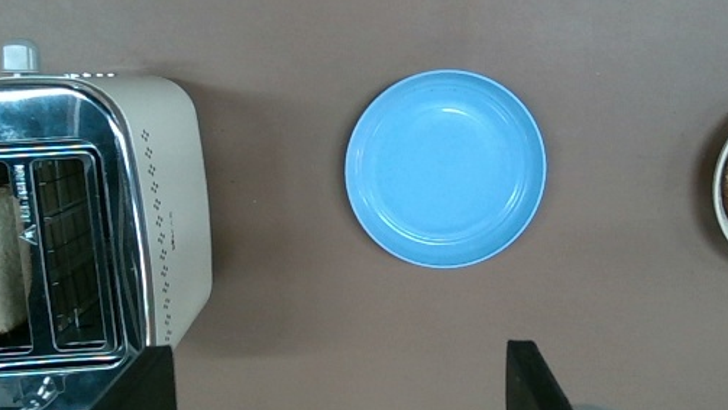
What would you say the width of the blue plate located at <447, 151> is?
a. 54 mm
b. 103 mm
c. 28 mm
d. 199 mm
d
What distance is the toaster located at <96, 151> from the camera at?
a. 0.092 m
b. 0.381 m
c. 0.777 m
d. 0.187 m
b
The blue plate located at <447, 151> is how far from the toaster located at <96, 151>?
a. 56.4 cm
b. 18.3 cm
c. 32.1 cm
c
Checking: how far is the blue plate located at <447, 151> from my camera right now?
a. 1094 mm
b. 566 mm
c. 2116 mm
b
